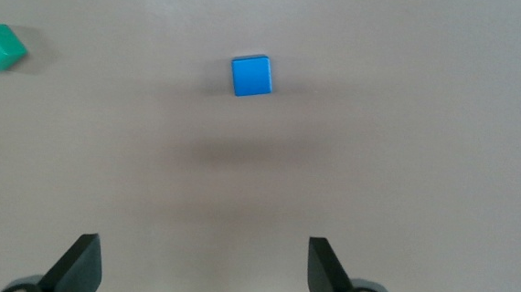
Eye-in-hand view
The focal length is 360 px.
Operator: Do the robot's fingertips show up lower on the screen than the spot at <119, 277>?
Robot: nope
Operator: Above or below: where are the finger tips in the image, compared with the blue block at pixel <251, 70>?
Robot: below
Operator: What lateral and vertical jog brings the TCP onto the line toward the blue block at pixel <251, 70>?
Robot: 42 millimetres to the right, then 83 millimetres up
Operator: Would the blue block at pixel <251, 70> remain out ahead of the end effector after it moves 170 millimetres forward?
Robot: yep
